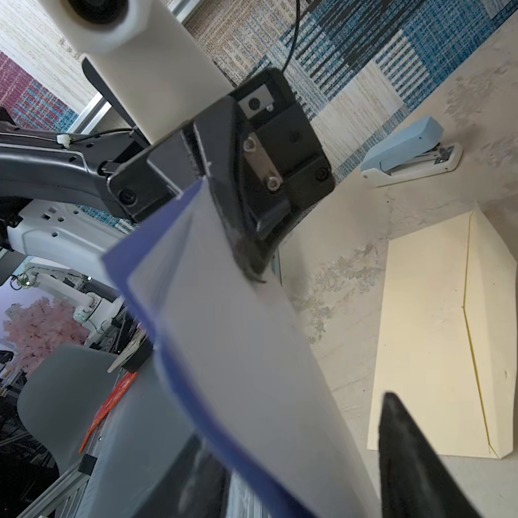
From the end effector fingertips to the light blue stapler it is 41.6cm.
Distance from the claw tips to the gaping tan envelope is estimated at 24.7cm.
